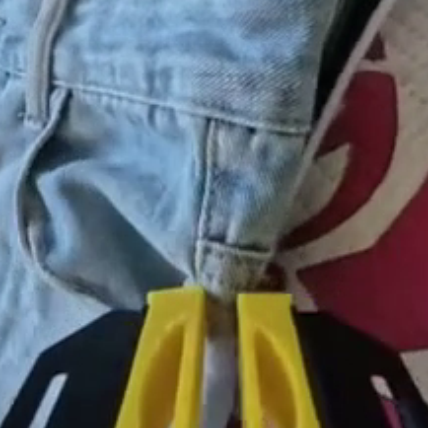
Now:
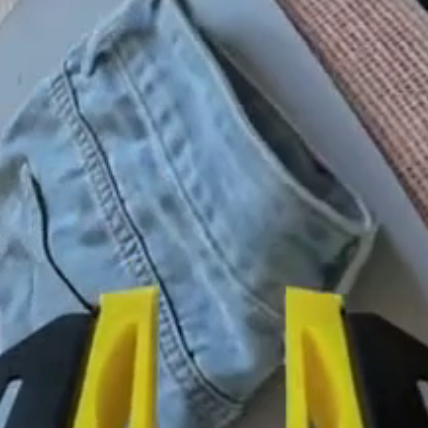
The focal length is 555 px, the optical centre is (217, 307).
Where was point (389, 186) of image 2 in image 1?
out of view
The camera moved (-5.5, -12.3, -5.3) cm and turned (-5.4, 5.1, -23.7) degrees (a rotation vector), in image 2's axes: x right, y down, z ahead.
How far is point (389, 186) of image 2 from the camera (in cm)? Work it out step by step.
Match in image 1: out of view, so can't triangulate
Depth by eye ≈ 21.3 cm
